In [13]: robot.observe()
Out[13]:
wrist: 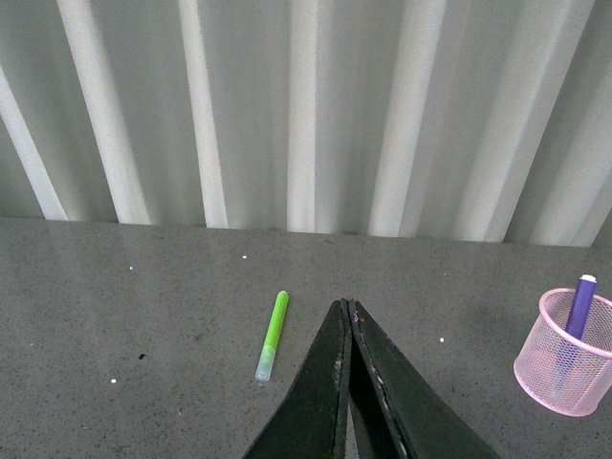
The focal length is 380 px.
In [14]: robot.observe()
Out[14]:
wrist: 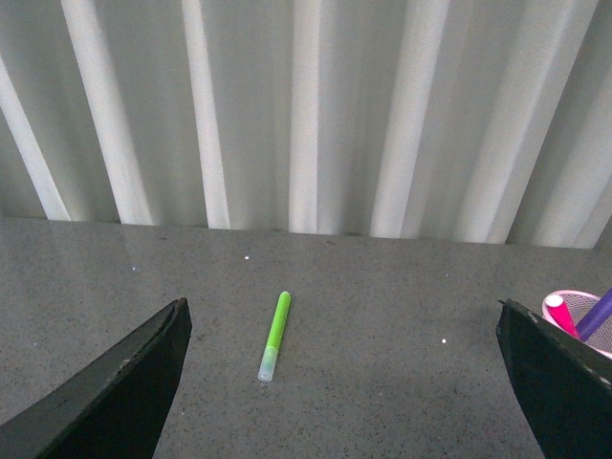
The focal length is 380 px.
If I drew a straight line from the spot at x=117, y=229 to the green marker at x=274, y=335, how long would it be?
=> 383 mm
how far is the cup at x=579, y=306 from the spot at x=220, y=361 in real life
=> Roughly 401 mm.
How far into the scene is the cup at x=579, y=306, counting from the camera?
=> Looks like 413 mm.
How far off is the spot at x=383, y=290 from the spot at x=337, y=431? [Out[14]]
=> 234 mm or so.
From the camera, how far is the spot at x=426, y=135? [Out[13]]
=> Close to 569 mm.
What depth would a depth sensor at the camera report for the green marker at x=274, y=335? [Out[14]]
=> It's roughly 458 mm from the lens.
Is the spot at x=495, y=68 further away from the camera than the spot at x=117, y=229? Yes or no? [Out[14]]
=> No
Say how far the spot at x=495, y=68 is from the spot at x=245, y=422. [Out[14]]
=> It comes to 568 mm.
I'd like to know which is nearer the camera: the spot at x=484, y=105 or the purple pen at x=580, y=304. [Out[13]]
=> the purple pen at x=580, y=304
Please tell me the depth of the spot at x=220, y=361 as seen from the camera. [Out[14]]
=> That's 432 mm.
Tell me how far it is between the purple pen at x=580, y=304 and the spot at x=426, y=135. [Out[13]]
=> Approximately 302 mm.
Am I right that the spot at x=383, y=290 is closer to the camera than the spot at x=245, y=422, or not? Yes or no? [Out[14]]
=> No
